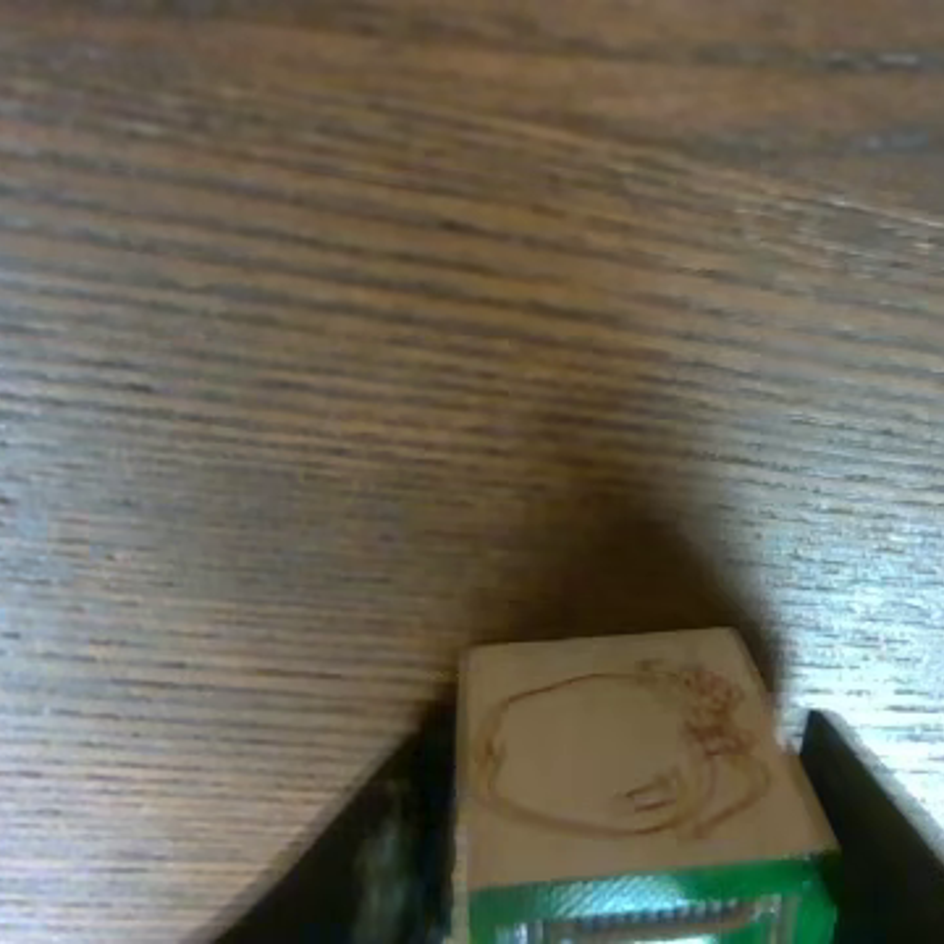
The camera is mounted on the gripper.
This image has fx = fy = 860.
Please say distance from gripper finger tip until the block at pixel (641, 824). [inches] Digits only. 1
